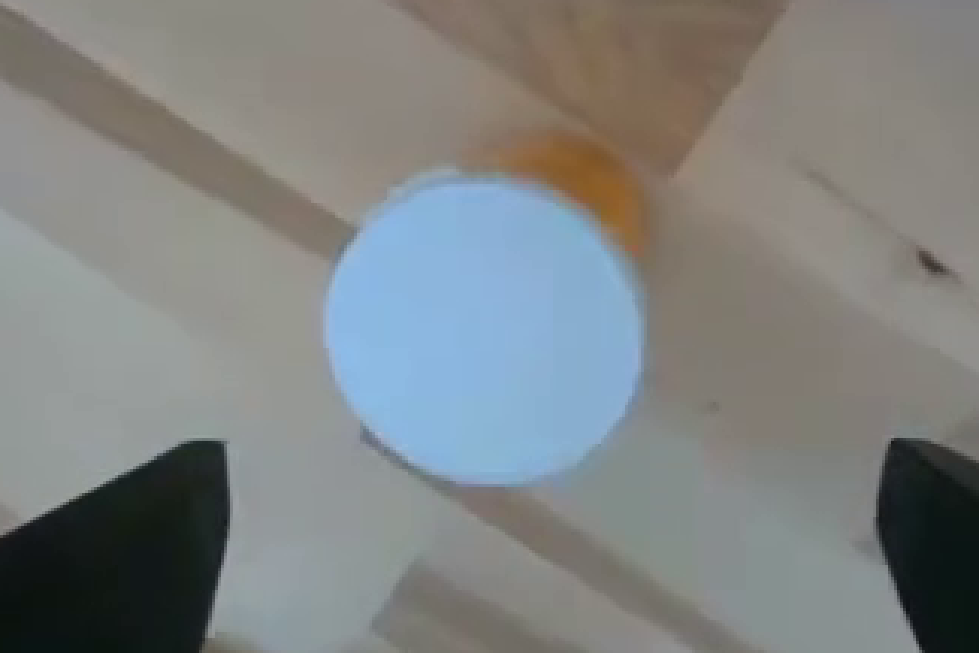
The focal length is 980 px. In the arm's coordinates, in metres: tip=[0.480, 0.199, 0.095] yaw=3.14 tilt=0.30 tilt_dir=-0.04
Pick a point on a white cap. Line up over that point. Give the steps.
White cap: pixel (487, 297)
Going straight down, the gripper lands at: (604, 383)
Gap right in the image ≈ -0.016 m
Gap up in the image ≈ 0.011 m
Image right, in the arm's axes = (cos(yaw), sin(yaw)) = (cos(3.14), sin(3.14)) = (-1.000, 0.002)
Image up, in the arm's axes = (-sin(yaw), cos(yaw)) = (-0.002, -1.000)
Move = gap right × image right + gap up × image up = -0.016 × (-1.000, 0.002) + 0.011 × (-0.002, -1.000) = (0.016, -0.011) m
Target = tip + move = (0.480, 0.199) + (0.016, -0.011) = (0.496, 0.188) m
Distance to move = √(0.016² + (-0.011)²) = 0.019 m
Lined up to begin with (within 0.02 m)? 0.019 < 0.02, so yes
